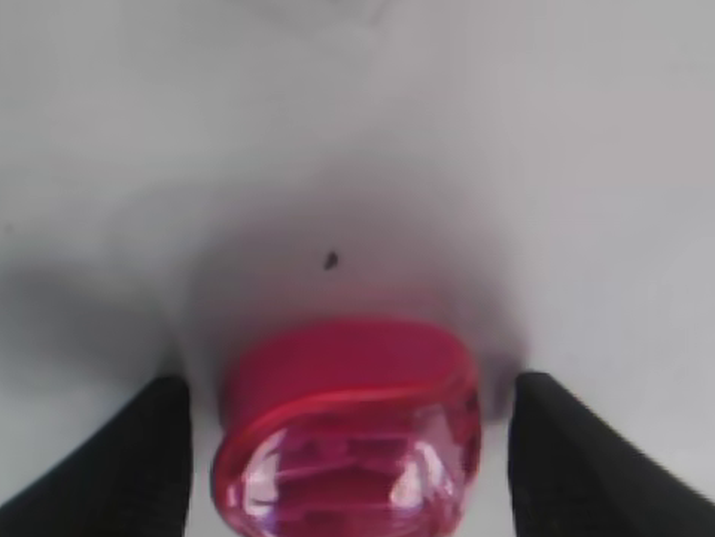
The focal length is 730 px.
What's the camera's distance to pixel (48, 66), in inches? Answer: 4 in or so.
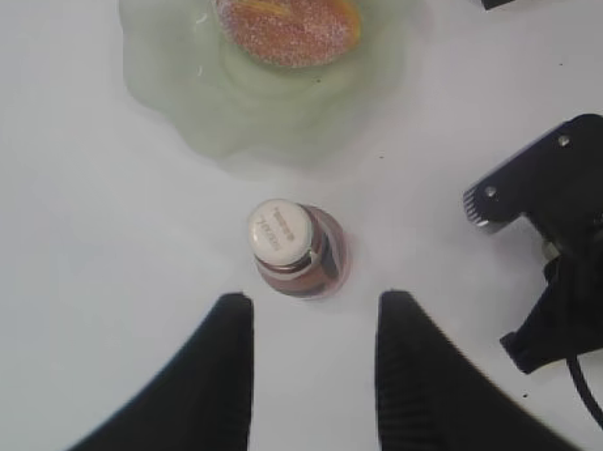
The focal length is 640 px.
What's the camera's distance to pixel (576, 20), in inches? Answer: 19 in or so.
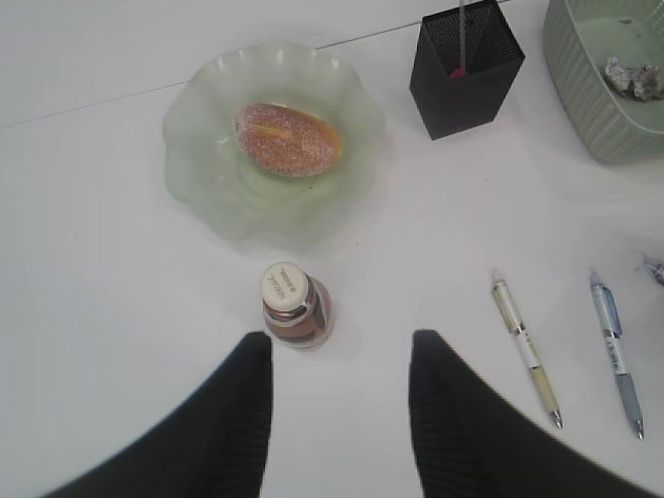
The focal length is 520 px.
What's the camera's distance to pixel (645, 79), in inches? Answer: 21 in or so.
